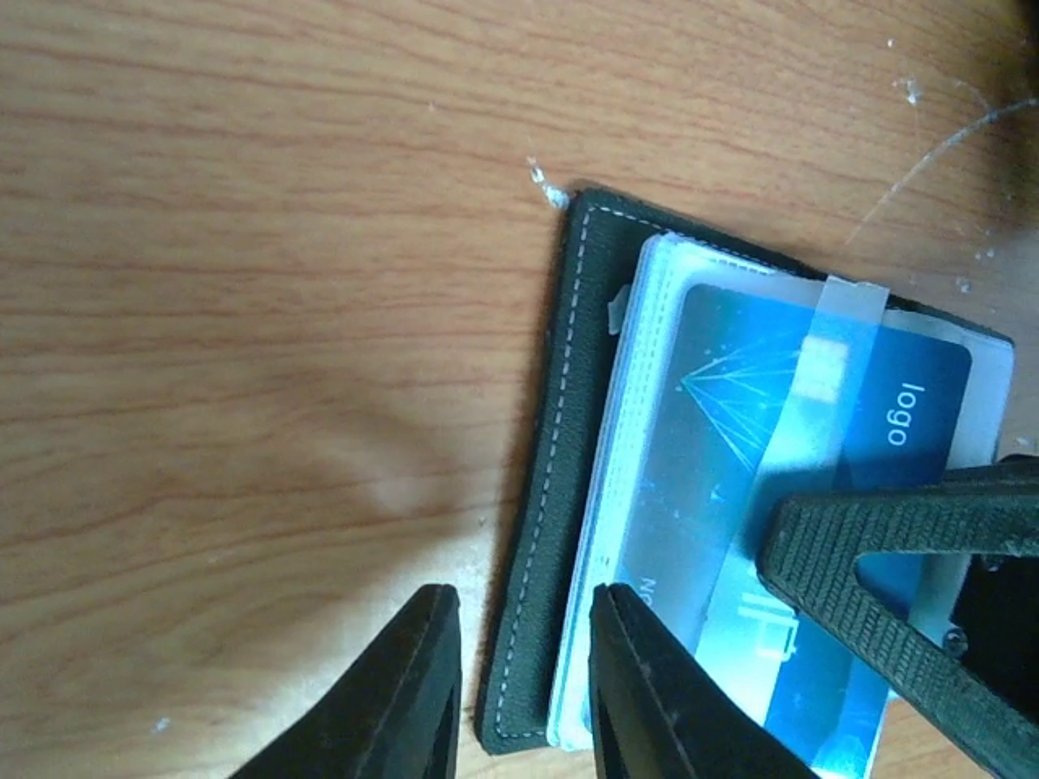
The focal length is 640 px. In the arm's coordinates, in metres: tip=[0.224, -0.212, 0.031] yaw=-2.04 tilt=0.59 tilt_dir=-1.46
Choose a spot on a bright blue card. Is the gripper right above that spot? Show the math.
Bright blue card: at (780, 487)
Where the gripper would land: (465, 574)
Offset right in the image ≈ 0.053 m
Offset up in the image ≈ 0.015 m
Image right, in the arm's axes = (cos(yaw), sin(yaw)) = (cos(-2.04), sin(-2.04)) = (-0.452, -0.892)
Image up, in the arm's axes = (-sin(yaw), cos(yaw)) = (0.892, -0.452)
Move = offset right × image right + offset up × image up = 0.053 × (-0.452, -0.892) + 0.015 × (0.892, -0.452) = (-0.011, -0.054) m
Goal = tip + move = (0.224, -0.212) + (-0.011, -0.054) = (0.213, -0.266) m
Distance to move = √((-0.011)² + (-0.054)²) = 0.055 m
Lined up (within 0.02 m)? 0.055 ≥ 0.02, so no
